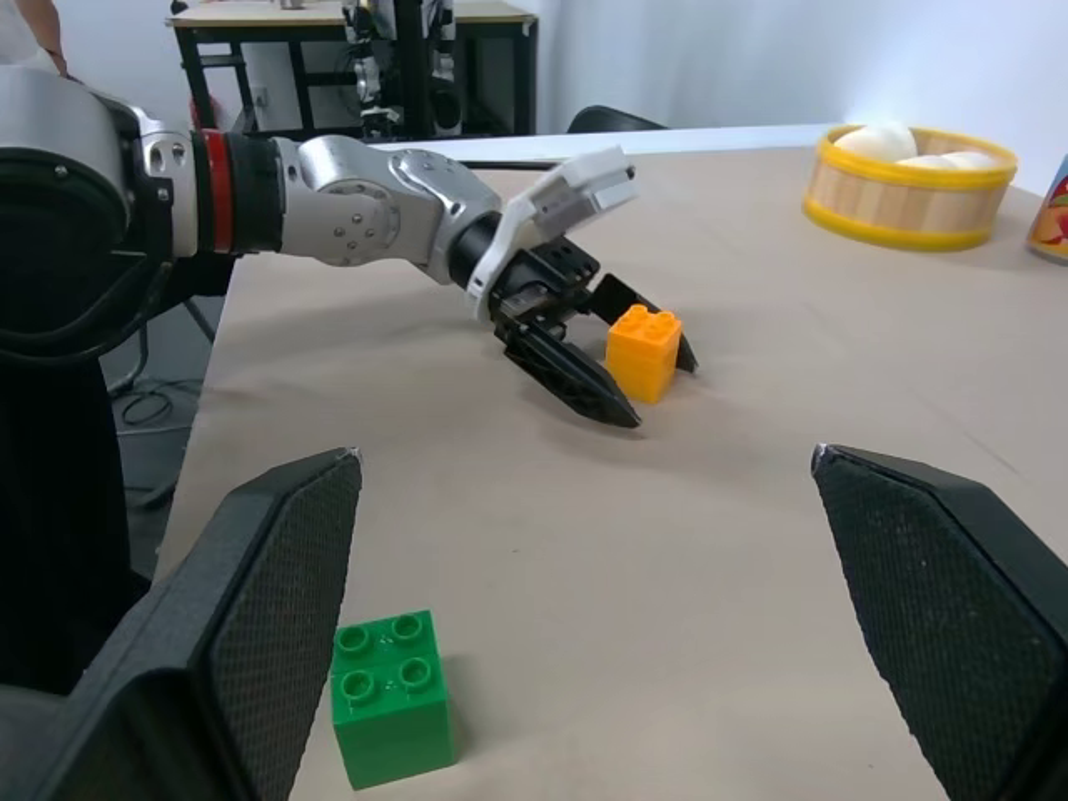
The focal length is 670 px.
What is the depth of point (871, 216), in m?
0.554
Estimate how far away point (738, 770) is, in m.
0.196
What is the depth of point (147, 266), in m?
0.304
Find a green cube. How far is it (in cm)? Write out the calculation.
Pixel: (392, 693)
Endpoints: (331, 712), (446, 688)
Apparent size = sqrt((446 - 331)^2 + (712 - 688)^2) = 117 px
True size ≈ 3.0 cm
Distance = focal length * true size / apparent size = 670 * 3.0 / 117 = 17.2 cm
